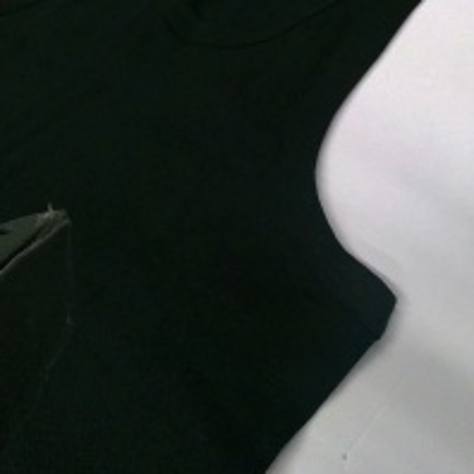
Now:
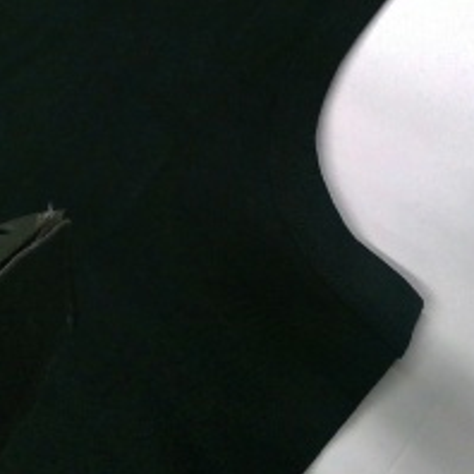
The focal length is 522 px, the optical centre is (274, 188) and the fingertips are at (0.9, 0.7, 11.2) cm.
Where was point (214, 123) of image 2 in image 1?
[233, 158]
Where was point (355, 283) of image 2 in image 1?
[344, 284]
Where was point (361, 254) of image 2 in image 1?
[350, 262]
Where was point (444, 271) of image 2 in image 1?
[415, 277]
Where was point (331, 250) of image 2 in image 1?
[326, 258]
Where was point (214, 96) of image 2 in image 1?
[233, 137]
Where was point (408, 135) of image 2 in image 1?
[388, 171]
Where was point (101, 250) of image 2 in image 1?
[142, 256]
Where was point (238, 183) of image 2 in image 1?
[253, 205]
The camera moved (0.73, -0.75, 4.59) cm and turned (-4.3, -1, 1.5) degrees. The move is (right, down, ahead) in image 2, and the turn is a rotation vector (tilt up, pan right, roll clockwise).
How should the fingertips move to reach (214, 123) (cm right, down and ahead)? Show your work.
Same point in image 1: (233, 158)
Lens distortion: small
With the camera's turn undone = (233, 158) rotated by (4.3, 1, -1.5) degrees = (241, 119)
Disparity in x = 241 - 214 = 27 px
Pixels from centre = 241 - 274 = -33 px
Depth = (focal length * move right - pixels from centre * move ahead) / disparity = (522 * 0.73 - (-33) * 4.59) / 27 = (381.06 - (-151.47)) / 27 = 532.53 / 27 = 19.7 cm
Right of the camera = (x - centre x) * depth / focal length = (214 - 274) * 19.7 / 522 = -2.3 cm
Down from the camera = (y - centre y) * depth / focal length = (123 - 188) * 19.7 / 522 = -2.5 cm
Offset = (right, down, depth) - fingertips = (-2.3, -2.5, 19.7) - (0.9, 0.7, 11.2) = (-3.2, -3.2, 8.5) cm
Between the fingers? no
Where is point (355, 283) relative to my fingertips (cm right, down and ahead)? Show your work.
Same point in image 1: (344, 284)
Lens distortion: small
With the camera's turn undone = (344, 284) rotated by (4.3, 1, -1.5) degrees = (354, 242)
Disparity in y = 242 - 283 = -41 px
Pixels from centre = 242 - 188 = 54 px
Depth = (focal length * move down - pixels from centre * move ahead) / disparity = (522 * (-0.75) - 54 * 4.59) / (-41) = (-391.5 - 247.86) / (-41) = -639.36 / (-41) = 15.6 cm
Right of the camera = (x - centre x) * depth / focal length = (355 - 274) * 15.6 / 522 = 2.4 cm
Down from the camera = (y - centre y) * depth / focal length = (283 - 188) * 15.6 / 522 = 2.8 cm
Offset = (right, down, depth) - fingertips = (2.4, 2.8, 15.6) - (0.9, 0.7, 11.2) = (1.5, 2.1, 4.4) cm
Between the fingers? no
